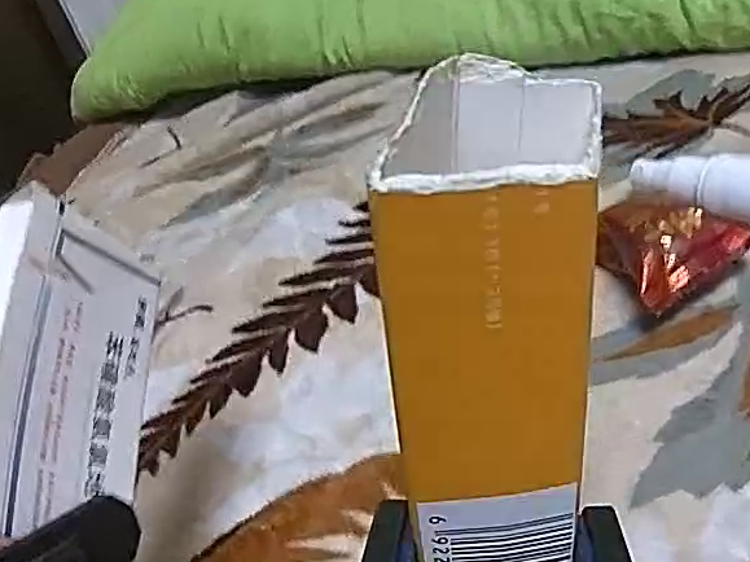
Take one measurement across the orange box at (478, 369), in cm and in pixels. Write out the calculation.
Actual size ≈ 2.3 cm
Opposite edges: (390, 365), (587, 375)
Size in the image = √((587 - 390)² + (375 - 365)²) = 197 px
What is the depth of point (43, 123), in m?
1.07
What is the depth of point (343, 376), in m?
0.31
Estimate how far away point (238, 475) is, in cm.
27.6
